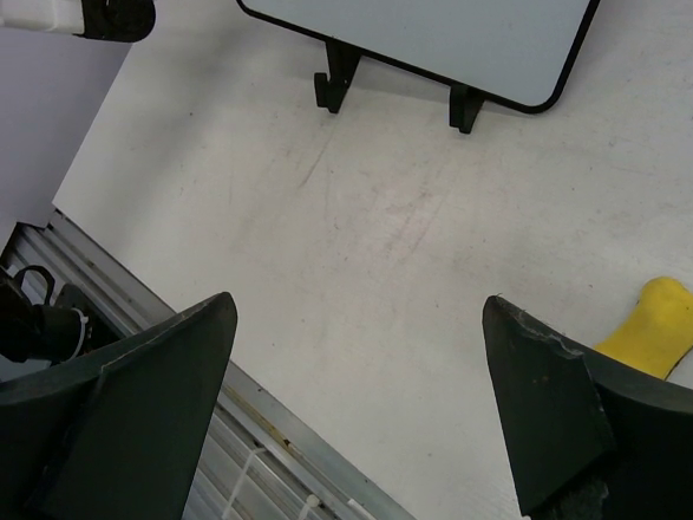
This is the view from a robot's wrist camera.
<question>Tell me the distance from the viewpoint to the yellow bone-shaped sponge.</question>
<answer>About 25.0 centimeters</answer>
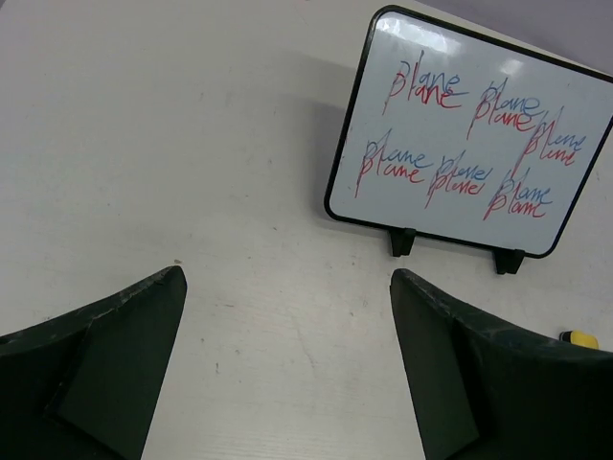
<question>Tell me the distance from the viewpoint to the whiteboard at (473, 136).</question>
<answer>About 39.4 centimeters</answer>
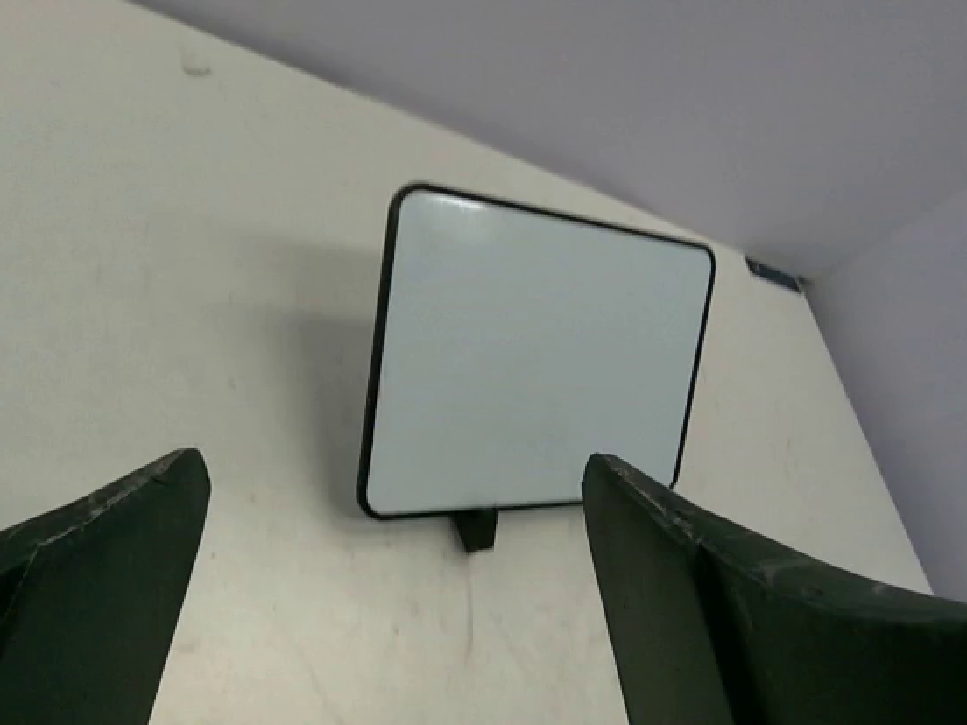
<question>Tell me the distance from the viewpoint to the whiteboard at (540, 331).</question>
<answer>About 47.2 centimeters</answer>
